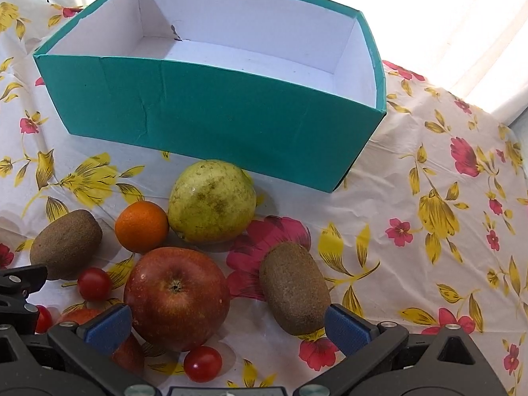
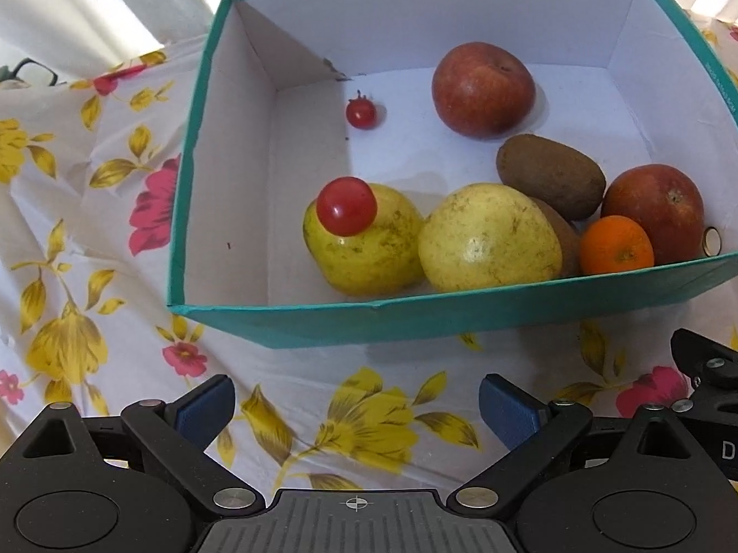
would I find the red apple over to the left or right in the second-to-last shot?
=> left
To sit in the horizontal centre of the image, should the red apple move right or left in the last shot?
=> left
